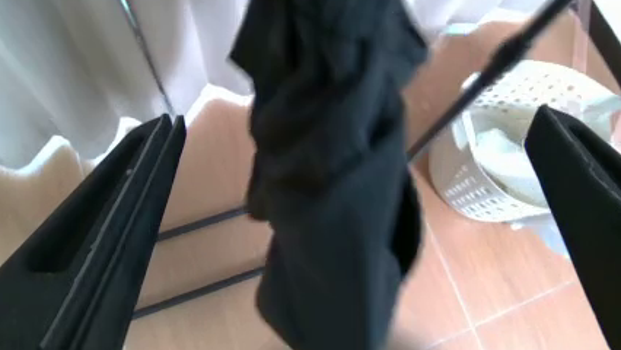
the surface at (540, 91) depth = 127 centimeters
estimated depth of the surface at (162, 333) = 119 centimeters
the surface at (430, 213) distance to camera = 135 centimeters
the surface at (198, 35) depth from viewpoint = 108 centimeters
lens-to-surface at (433, 277) distance = 130 centimeters
viewer distance to the surface at (513, 142) = 137 centimeters
distance between the surface at (540, 91) and the surface at (162, 333) = 117 centimeters
distance from camera to the surface at (24, 107) = 106 centimeters
